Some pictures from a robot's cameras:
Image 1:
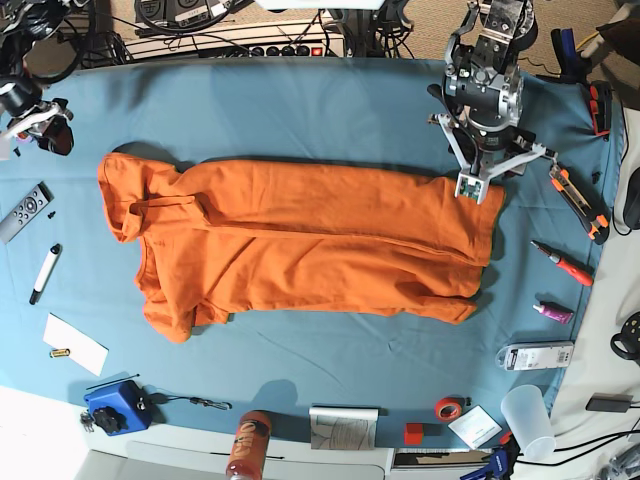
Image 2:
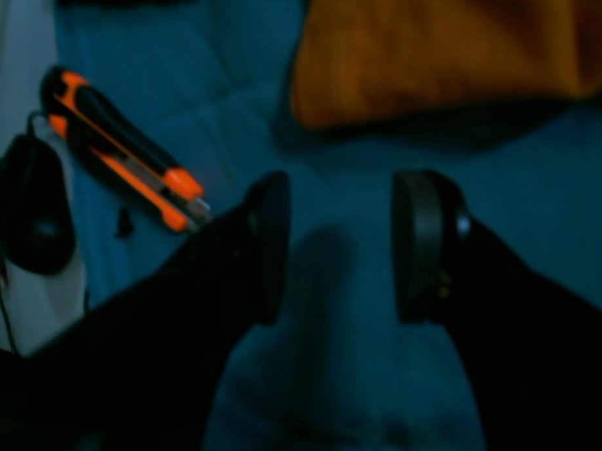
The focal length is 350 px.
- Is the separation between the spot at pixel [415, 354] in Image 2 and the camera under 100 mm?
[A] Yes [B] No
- B
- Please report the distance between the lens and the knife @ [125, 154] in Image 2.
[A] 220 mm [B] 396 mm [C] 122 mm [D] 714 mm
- A
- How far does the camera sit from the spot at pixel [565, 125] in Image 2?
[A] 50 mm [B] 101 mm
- B
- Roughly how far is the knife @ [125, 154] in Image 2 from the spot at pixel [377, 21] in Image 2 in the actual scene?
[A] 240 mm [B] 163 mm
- B
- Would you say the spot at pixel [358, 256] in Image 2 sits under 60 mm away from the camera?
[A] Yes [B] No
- B
